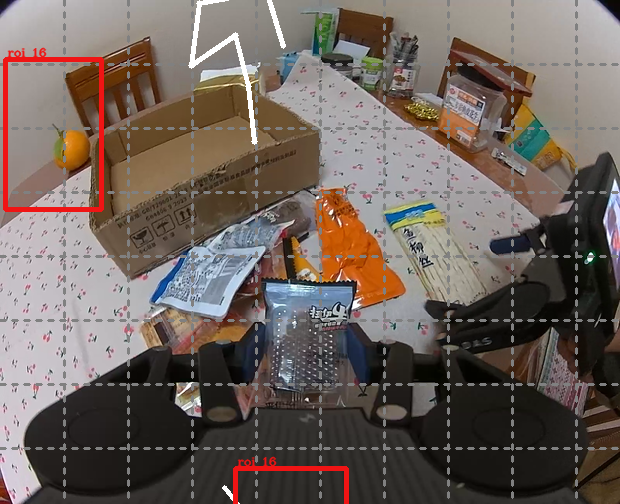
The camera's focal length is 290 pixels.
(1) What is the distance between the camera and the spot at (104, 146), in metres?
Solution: 0.339
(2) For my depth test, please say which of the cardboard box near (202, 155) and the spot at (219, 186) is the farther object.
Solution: cardboard box near (202, 155)
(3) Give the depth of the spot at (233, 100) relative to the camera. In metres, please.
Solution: 0.431
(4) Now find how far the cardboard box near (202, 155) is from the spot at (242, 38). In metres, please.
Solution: 1.132
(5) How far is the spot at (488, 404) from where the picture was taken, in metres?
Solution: 0.055
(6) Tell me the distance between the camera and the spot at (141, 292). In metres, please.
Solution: 0.256
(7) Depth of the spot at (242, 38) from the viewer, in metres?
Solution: 1.047
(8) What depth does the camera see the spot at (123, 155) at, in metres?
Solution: 0.371
